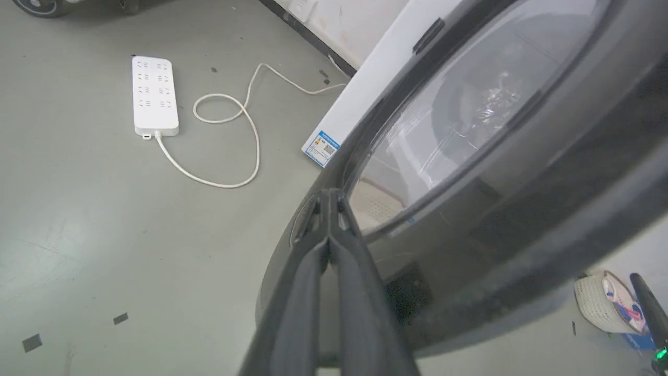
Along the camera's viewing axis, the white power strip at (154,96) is 628 millimetres out.
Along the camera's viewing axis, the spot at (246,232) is 607 millimetres out.
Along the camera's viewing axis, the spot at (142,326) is 444 millimetres out.
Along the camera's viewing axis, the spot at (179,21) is 817 millimetres out.
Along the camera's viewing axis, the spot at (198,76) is 751 millimetres out.
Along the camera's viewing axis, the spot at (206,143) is 664 millimetres out.
